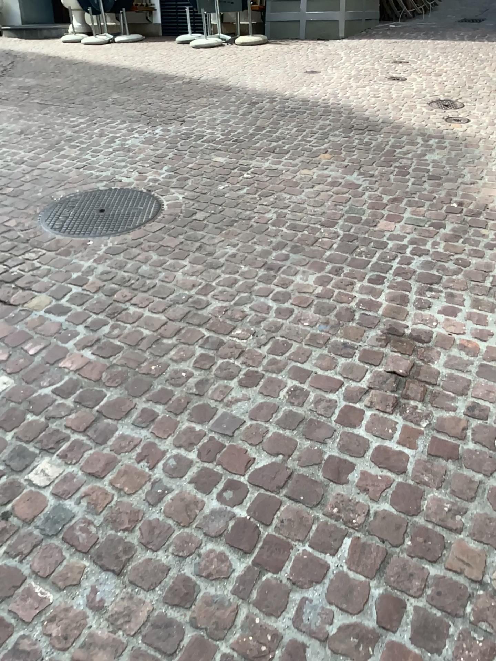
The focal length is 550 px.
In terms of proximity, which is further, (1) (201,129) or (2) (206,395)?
(1) (201,129)

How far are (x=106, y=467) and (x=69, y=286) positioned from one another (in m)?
1.15

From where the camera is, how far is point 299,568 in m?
1.43

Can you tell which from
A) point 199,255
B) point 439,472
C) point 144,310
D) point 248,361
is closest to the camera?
point 439,472

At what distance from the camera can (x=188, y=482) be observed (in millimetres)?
1653

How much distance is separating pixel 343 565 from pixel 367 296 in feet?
4.20

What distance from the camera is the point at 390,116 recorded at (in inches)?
183

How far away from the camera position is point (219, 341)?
7.25 feet

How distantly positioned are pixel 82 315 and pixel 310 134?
2.69m

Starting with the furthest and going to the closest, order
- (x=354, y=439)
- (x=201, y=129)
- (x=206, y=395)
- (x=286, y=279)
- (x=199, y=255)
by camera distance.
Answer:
(x=201, y=129) → (x=199, y=255) → (x=286, y=279) → (x=206, y=395) → (x=354, y=439)

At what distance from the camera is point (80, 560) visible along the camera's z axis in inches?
57.8

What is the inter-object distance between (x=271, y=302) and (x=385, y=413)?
30.4 inches

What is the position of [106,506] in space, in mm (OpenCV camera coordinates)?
(-407, 527, 1598)

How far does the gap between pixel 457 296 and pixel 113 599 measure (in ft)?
5.90

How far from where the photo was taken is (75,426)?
1.87 meters

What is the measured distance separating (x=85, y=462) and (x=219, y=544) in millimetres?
522

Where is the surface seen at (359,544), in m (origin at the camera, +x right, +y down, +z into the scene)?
(0.30, 0.59, 1.48)

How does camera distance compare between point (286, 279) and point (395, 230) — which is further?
point (395, 230)

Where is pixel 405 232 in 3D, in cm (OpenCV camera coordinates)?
(84, -48, 293)

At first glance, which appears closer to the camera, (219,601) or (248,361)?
(219,601)

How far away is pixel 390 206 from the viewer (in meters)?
3.19

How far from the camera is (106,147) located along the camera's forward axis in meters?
4.28

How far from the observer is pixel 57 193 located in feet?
11.7
